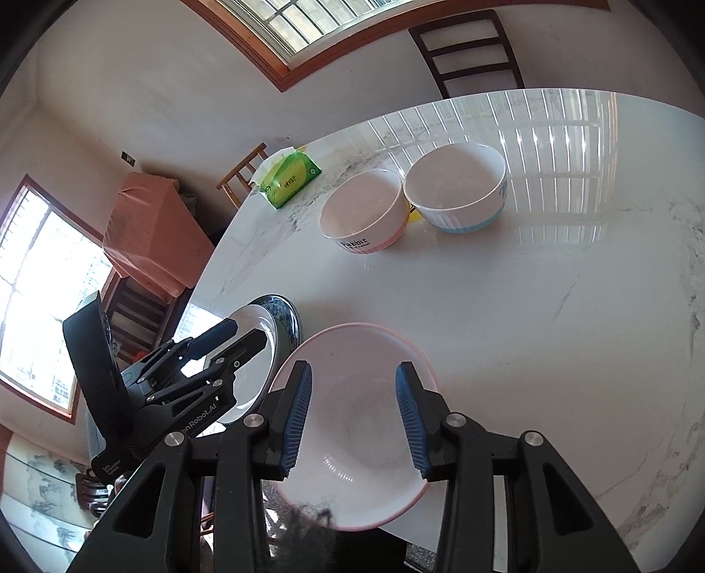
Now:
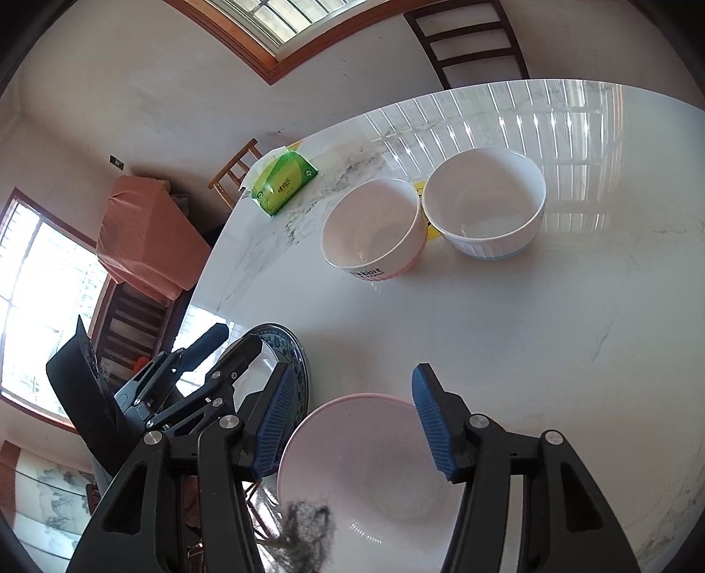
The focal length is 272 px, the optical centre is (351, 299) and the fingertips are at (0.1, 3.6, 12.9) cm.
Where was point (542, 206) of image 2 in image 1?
[501, 183]
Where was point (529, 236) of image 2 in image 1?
[493, 210]
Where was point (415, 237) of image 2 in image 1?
[397, 214]
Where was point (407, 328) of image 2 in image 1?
[389, 294]
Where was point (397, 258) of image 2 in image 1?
[381, 230]
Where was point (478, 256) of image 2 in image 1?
[449, 228]
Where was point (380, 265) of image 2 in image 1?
[365, 235]
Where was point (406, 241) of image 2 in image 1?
[388, 216]
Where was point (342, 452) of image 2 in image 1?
[324, 394]
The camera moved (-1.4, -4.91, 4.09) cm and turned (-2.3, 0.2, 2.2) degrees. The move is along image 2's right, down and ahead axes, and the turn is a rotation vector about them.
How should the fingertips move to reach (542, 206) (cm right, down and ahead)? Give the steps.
In image 1: (501, 183)
Lens distortion: too large to triangulate
Estimated depth ≈ 16.0 cm
Right of the camera ≈ 14.5 cm
Down from the camera ≈ -7.0 cm
From the fingertips = (right, down, depth) - fingertips = (14.5, -7.0, 16.0) - (0.1, 3.6, 12.9) = (14.4, -10.6, 3.1) cm
Between the fingers? no
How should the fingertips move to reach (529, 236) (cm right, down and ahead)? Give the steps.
In image 1: (493, 210)
Lens distortion: too large to triangulate
Estimated depth ≈ 17.9 cm
Right of the camera ≈ 14.2 cm
Down from the camera ≈ -5.0 cm
From the fingertips = (right, down, depth) - fingertips = (14.2, -5.0, 17.9) - (0.1, 3.6, 12.9) = (14.1, -8.6, 5.0) cm
Between the fingers? no
